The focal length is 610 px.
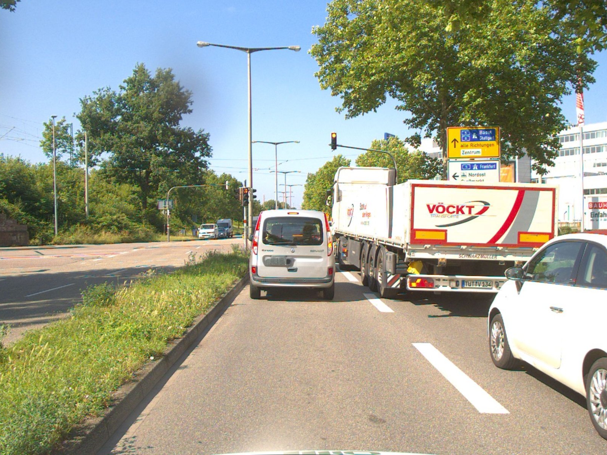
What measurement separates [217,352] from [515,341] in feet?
11.0

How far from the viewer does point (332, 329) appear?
8.99m

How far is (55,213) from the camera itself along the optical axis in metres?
54.2

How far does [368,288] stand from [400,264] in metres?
2.93

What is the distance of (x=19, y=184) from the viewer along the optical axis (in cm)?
5136

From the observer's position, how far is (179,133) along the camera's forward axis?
79.5 meters

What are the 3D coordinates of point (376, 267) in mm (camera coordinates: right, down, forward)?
(1688, 876, 14150)

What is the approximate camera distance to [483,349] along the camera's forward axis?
7670 millimetres

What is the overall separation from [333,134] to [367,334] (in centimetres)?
2366

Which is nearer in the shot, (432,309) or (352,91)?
(432,309)

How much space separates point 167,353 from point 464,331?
4.62 m

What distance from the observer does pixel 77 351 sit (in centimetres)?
605

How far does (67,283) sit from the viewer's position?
58.1 ft

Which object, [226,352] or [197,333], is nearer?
[226,352]

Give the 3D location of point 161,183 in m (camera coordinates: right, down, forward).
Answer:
(-17.20, -5.08, 74.27)

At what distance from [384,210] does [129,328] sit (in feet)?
23.0

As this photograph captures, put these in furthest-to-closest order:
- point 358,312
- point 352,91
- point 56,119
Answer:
point 56,119, point 352,91, point 358,312

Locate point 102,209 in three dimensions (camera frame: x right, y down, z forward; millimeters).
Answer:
(-19299, -1648, 58549)

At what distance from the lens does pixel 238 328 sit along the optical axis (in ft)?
29.4

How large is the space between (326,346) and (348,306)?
154 inches

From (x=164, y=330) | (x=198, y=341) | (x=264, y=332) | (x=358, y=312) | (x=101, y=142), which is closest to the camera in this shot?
(x=164, y=330)

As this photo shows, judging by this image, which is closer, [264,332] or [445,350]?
[445,350]

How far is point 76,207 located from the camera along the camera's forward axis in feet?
182
